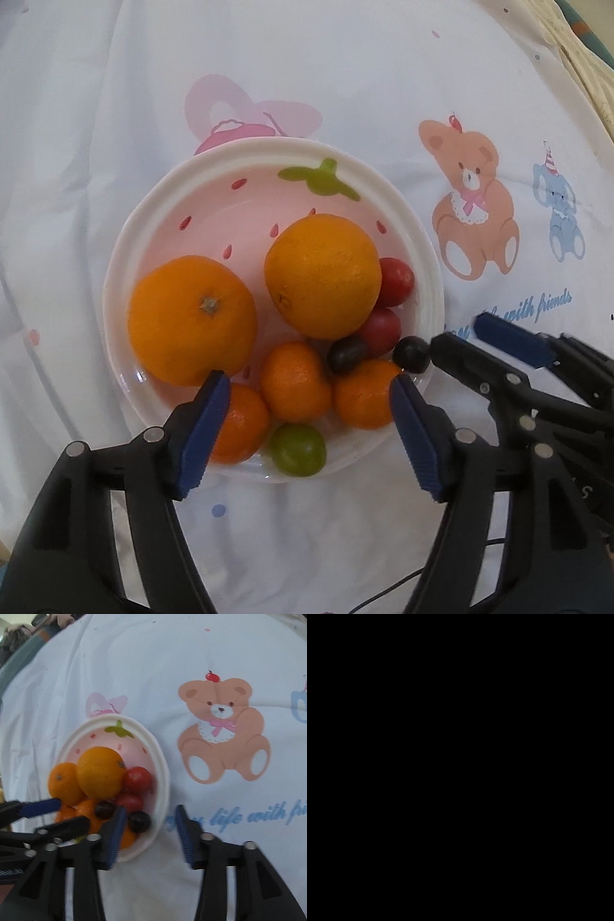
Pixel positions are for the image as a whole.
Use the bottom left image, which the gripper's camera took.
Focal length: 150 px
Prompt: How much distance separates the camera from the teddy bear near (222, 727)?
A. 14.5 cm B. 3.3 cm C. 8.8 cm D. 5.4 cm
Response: A

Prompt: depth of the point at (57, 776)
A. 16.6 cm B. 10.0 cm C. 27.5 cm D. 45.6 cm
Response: A

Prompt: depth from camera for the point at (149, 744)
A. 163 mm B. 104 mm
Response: A

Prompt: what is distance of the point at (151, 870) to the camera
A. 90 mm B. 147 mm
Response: B

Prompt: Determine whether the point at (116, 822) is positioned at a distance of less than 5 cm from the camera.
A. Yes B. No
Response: B

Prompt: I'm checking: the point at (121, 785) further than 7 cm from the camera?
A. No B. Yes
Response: B

